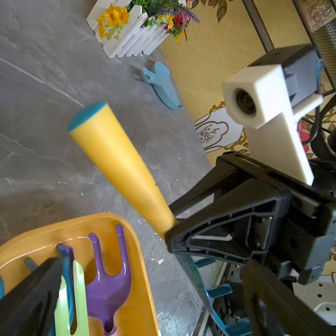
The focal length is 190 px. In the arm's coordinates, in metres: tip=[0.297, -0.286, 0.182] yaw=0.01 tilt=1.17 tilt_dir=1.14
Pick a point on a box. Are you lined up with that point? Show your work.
Box: at (51, 230)
Where the gripper would land if lowered vertically: (31, 274)
Error right in the image ≈ -0.013 m (measured parallel to the ground, though from here the point appears right of the landing spot)
Error up in the image ≈ 0.032 m
Image right, in the arm's axes = (cos(yaw), sin(yaw)) = (cos(0.01), sin(0.01)) = (1.000, 0.010)
Image up, in the arm's axes = (-sin(yaw), cos(yaw)) = (-0.010, 1.000)
Move = error right × image right + error up × image up = -0.013 × (1.000, 0.010) + 0.032 × (-0.010, 1.000) = (-0.013, 0.032) m
Target = tip + move = (0.297, -0.286) + (-0.013, 0.032) = (0.284, -0.254) m
Distance to move = √((-0.013)² + 0.032²) = 0.035 m
Lined up (within 0.02 m)? 0.035 ≥ 0.02, so no
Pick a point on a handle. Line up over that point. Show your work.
Handle: at (118, 157)
Where the gripper would land if lowered vertically: (31, 274)
Error right in the image ≈ -0.029 m (measured parallel to the ground, though from here the point appears right of the landing spot)
Error up in the image ≈ 0.046 m
Image right, in the arm's axes = (cos(yaw), sin(yaw)) = (cos(0.01), sin(0.01)) = (1.000, 0.010)
Image up, in the arm's axes = (-sin(yaw), cos(yaw)) = (-0.010, 1.000)
Move = error right × image right + error up × image up = -0.029 × (1.000, 0.010) + 0.046 × (-0.010, 1.000) = (-0.029, 0.046) m
Target = tip + move = (0.297, -0.286) + (-0.029, 0.046) = (0.268, -0.240) m
Distance to move = √((-0.029)² + 0.046²) = 0.054 m
Already lined up (within 0.02 m)? 0.054 ≥ 0.02, so no
